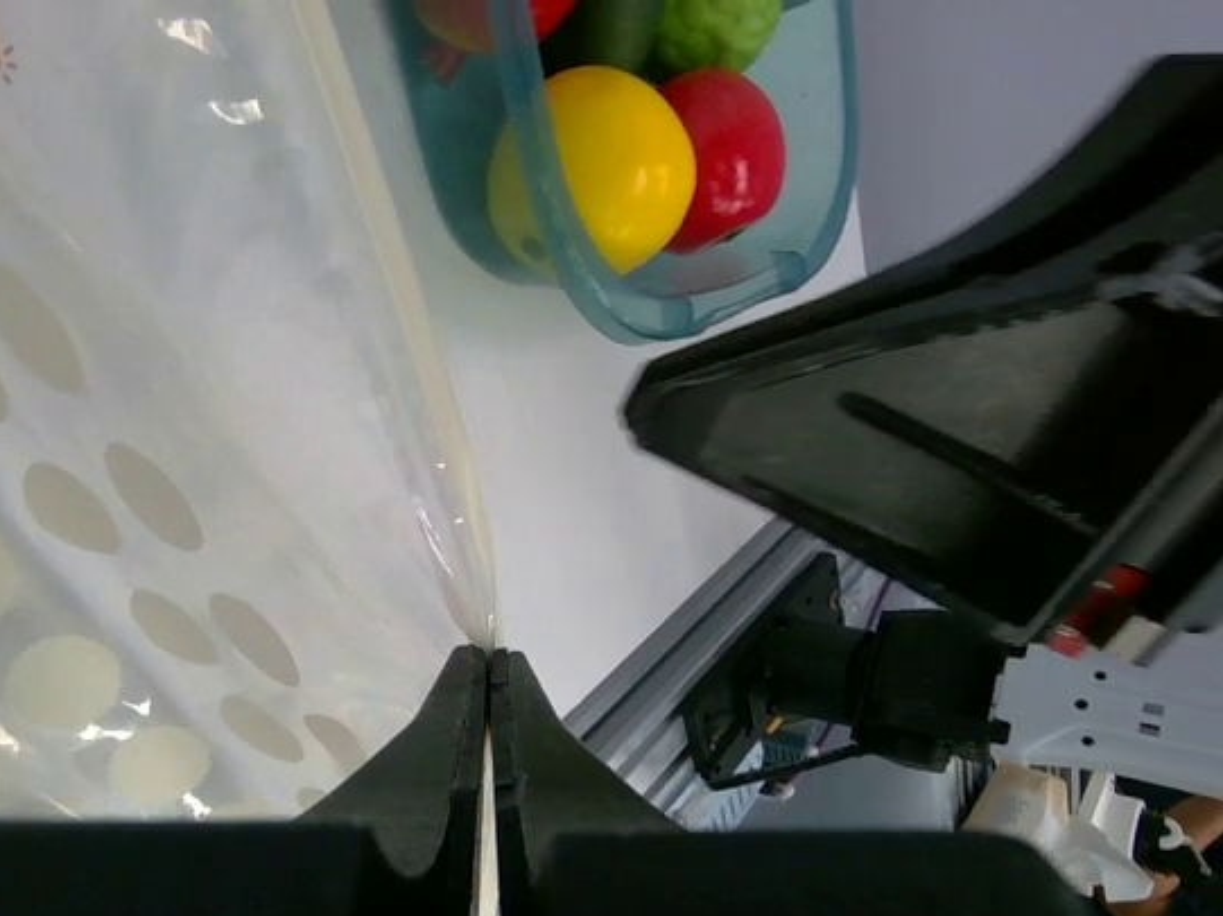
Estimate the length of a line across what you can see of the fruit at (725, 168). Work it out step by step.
Actual size ≈ 6.8 cm
Opposite edges: (721, 70), (728, 235)
Size in the image = √((728 - 721)² + (235 - 70)²) = 165 px
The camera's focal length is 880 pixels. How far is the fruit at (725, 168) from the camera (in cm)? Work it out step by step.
Depth = focal length · actual size / size in the image = 880 · 6.8 / 165 = 36.3 cm
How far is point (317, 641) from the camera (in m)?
0.323
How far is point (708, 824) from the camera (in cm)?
55.4
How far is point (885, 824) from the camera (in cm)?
78.2
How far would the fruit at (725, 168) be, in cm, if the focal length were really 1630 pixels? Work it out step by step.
Depth = focal length · actual size / size in the image = 1630 · 6.8 / 165 = 67.2 cm
